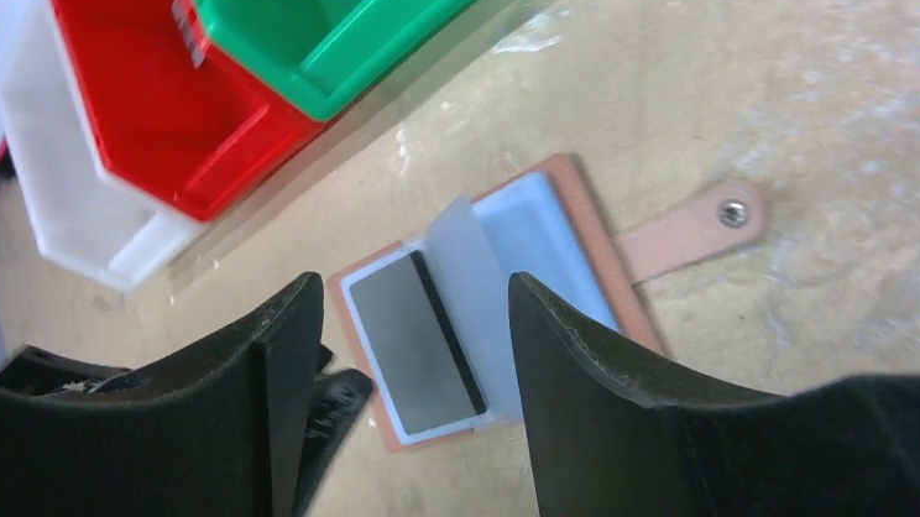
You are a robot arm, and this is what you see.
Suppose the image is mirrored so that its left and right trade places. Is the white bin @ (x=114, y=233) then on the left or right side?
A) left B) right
B
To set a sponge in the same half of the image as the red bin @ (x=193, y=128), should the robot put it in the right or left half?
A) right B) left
B
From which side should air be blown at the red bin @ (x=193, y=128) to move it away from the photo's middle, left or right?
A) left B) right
B
